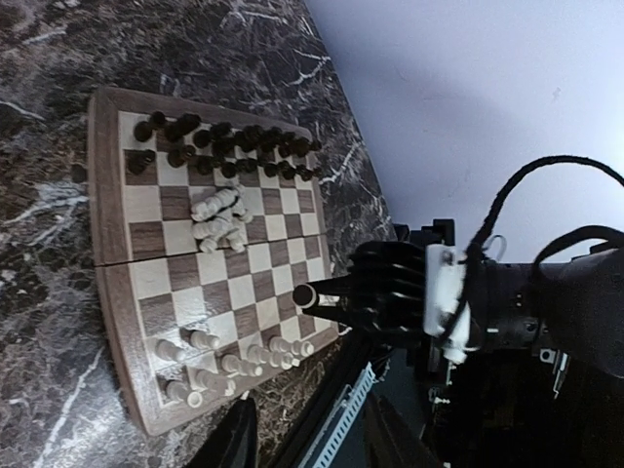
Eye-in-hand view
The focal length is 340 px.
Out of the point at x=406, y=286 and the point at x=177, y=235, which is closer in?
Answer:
the point at x=406, y=286
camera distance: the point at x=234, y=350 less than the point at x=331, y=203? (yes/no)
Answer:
yes
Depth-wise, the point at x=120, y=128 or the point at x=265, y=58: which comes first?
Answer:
the point at x=120, y=128
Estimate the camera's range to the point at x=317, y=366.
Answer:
about 17.2 inches
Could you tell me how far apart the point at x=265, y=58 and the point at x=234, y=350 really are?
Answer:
about 14.8 inches
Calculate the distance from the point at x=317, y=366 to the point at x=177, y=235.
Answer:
about 10.9 inches
